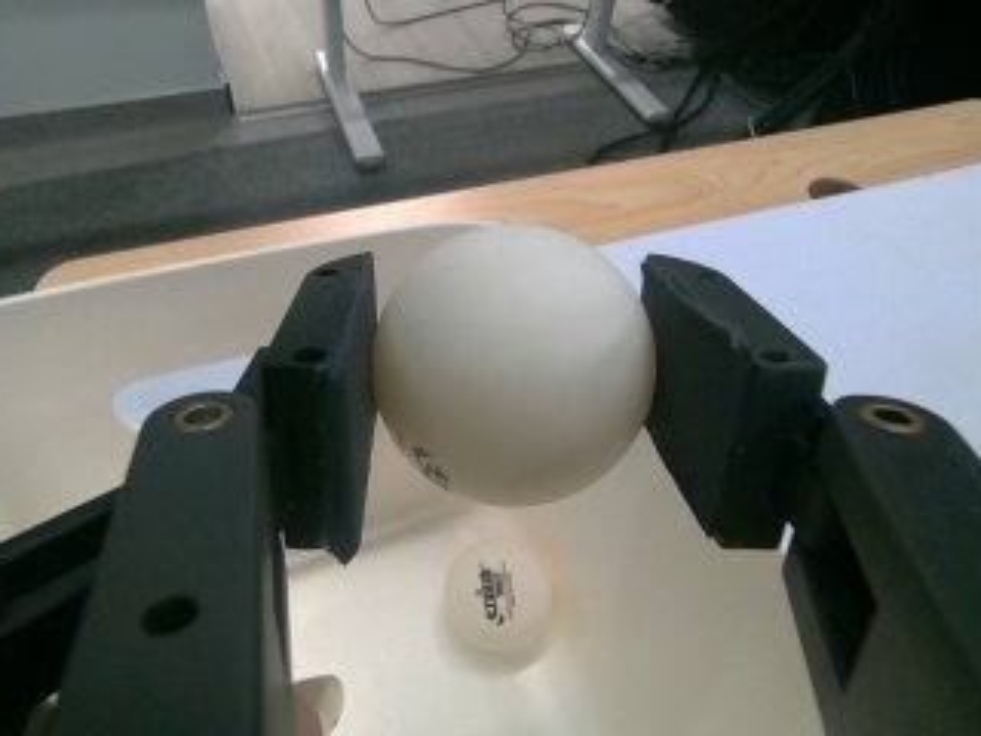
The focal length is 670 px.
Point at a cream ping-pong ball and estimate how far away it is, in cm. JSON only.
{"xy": [513, 363], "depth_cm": 9.9}
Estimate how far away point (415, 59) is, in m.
1.92
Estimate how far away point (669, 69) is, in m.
2.00
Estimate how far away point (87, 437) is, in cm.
19.0
